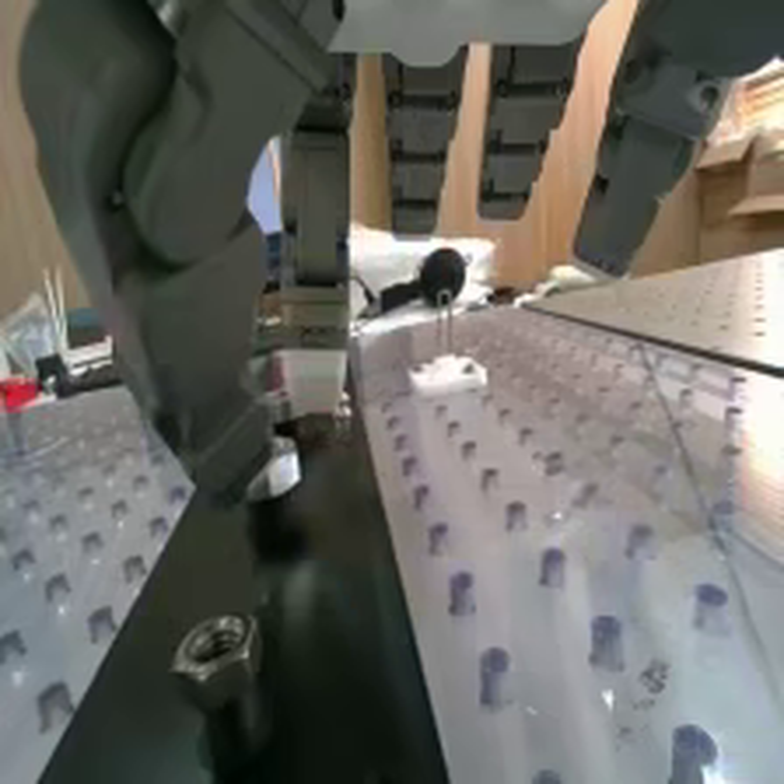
**Looking at the larger nut, how wide is it?**
1.4 centimetres.

**How far is the larger nut from me, looking through this camera?
(a) 7.7 centimetres
(b) 0.8 centimetres
(c) 1.6 centimetres
(d) 3.6 centimetres**
(a)

